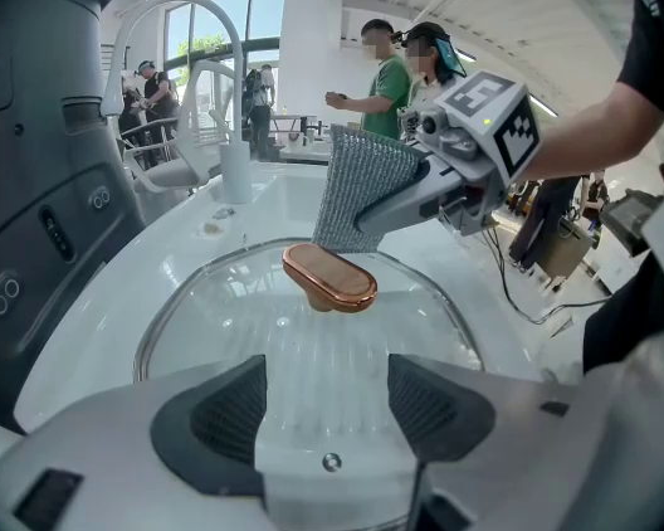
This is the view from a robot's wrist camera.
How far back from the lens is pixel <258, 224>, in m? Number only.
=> 0.340
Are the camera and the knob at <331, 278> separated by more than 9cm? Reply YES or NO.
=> YES
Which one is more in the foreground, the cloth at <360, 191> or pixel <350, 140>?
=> pixel <350, 140>
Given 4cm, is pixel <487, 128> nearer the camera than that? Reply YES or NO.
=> NO
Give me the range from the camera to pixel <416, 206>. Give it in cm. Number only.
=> 15.1
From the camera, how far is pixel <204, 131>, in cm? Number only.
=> 70.4
